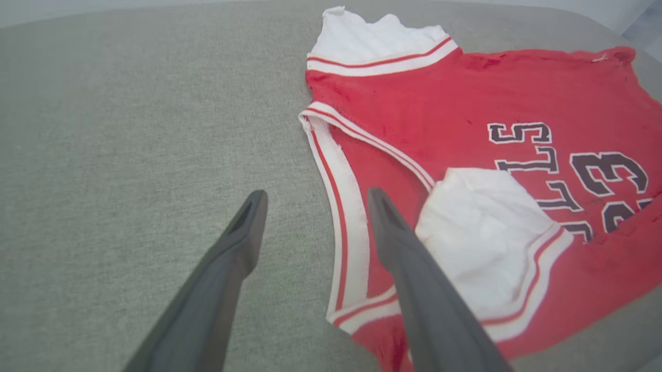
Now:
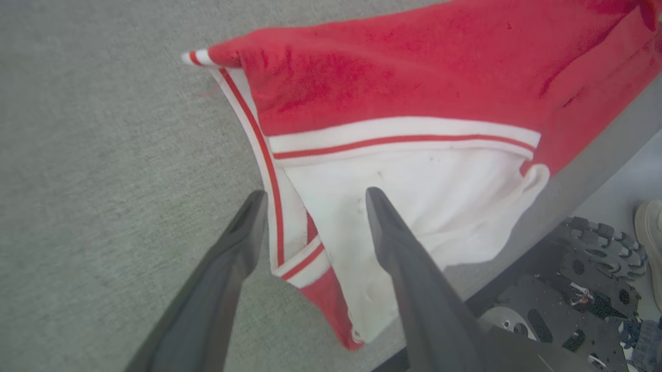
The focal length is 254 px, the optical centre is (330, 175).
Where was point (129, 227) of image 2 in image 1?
hidden
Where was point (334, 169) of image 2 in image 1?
hidden
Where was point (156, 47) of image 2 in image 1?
[280, 123]
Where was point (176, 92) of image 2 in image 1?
[286, 157]
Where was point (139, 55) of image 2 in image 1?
[267, 126]
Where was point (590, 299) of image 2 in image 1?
out of view
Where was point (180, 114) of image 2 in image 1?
[285, 173]
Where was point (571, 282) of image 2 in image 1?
out of view
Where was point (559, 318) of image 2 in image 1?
out of view
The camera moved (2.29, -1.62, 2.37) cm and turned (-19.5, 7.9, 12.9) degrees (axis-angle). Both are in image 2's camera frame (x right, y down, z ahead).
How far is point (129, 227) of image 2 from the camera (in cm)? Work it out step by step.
Match in image 1: hidden, so can't triangulate
Depth by eye ~ 13.0 cm
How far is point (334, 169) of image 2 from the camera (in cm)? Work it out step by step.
Match in image 1: hidden, so can't triangulate
Depth by eye ~ 14.7 cm
